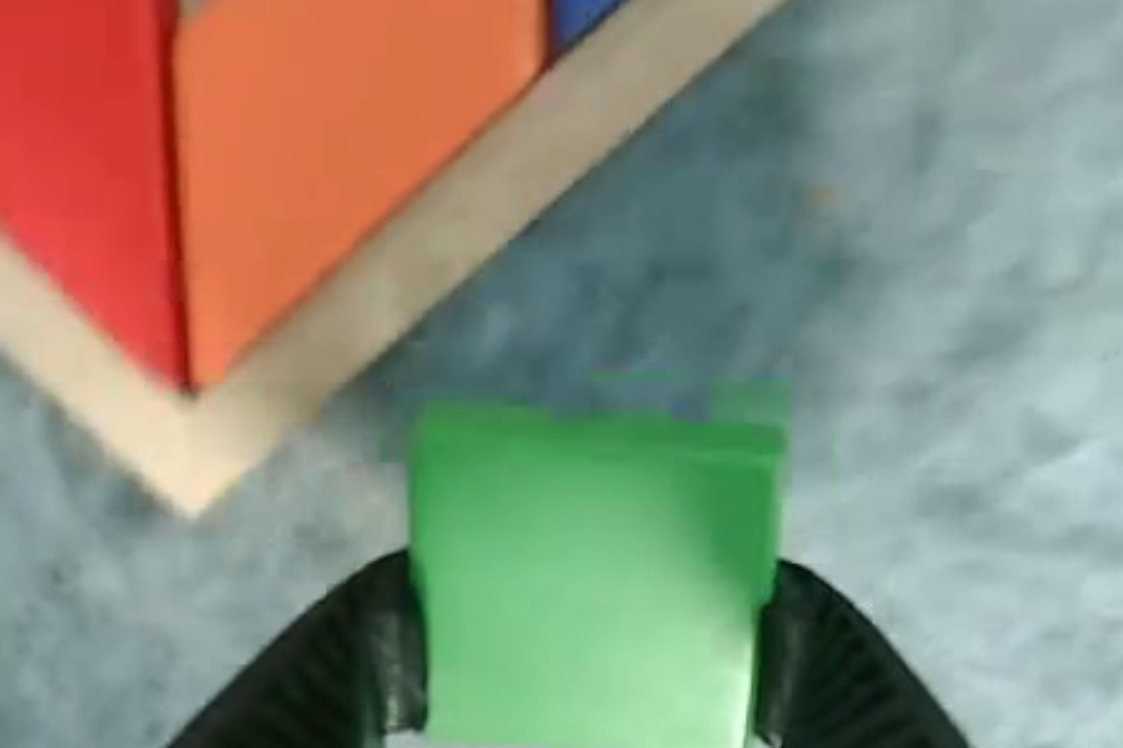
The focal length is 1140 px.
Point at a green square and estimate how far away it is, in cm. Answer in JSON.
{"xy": [593, 557], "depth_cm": 11.2}
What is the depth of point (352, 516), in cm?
13.4
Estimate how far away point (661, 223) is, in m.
0.123
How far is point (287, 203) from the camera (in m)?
0.114
